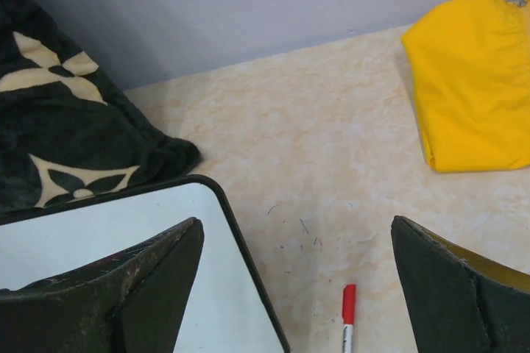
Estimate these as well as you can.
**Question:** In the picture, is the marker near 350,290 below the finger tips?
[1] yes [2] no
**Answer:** 1

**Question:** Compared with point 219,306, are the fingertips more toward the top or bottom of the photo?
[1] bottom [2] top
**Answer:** 2

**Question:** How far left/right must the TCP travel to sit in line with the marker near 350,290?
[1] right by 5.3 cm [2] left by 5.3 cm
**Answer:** 1

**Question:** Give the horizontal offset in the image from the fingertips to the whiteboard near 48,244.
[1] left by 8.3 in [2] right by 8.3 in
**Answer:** 1

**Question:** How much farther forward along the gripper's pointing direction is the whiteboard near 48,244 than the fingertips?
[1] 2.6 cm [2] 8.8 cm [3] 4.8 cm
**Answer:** 3

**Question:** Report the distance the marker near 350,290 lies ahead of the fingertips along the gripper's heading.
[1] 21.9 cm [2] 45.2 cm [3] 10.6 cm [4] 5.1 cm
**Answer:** 4

